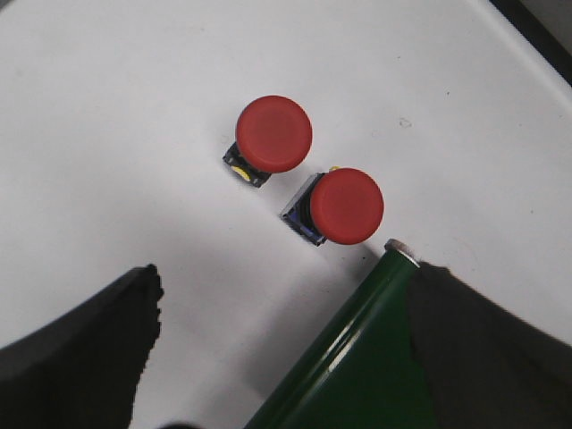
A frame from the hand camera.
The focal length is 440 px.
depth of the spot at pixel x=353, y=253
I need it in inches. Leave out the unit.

11.6

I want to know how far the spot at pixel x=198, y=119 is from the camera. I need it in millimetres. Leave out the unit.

284

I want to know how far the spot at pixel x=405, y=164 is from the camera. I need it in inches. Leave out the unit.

12.1

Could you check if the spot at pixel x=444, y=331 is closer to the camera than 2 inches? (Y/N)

N

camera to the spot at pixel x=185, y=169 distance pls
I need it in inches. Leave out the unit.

11.0

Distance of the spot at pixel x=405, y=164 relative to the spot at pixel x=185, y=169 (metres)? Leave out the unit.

0.151

